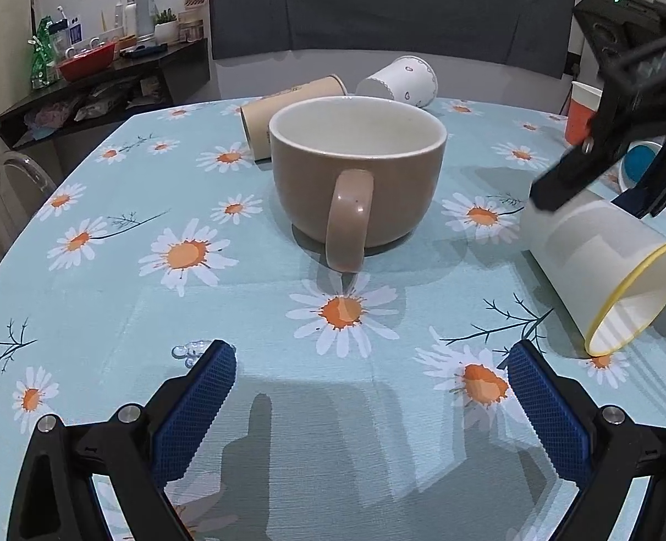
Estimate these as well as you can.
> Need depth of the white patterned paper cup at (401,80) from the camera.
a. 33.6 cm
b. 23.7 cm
a
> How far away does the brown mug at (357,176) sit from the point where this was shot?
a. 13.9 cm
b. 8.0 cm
a
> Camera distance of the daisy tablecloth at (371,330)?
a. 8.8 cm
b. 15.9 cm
b
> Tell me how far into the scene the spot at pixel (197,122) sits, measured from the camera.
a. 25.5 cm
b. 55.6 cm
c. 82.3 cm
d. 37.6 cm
d
